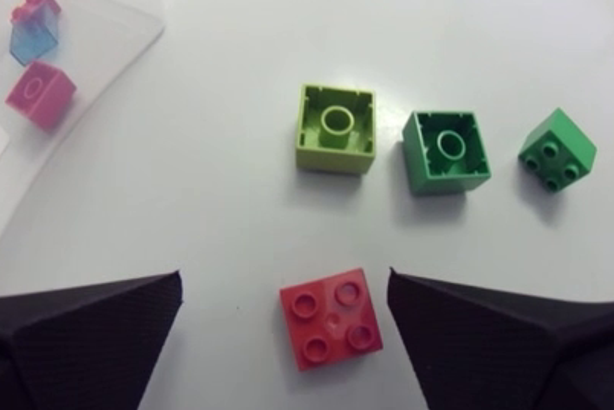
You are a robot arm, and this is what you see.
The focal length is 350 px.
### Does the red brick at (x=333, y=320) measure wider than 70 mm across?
no

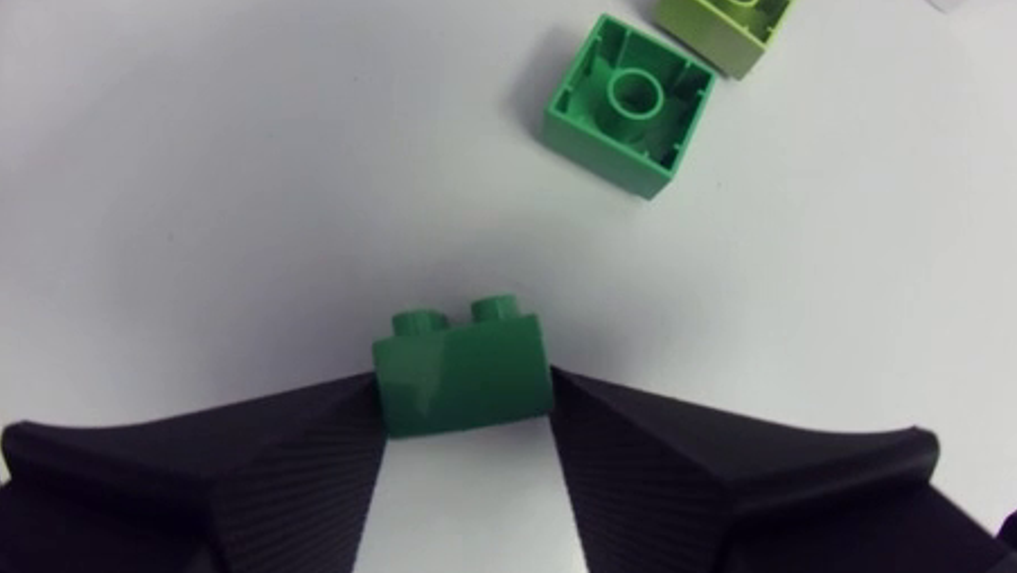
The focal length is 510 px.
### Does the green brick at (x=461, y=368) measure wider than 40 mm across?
no

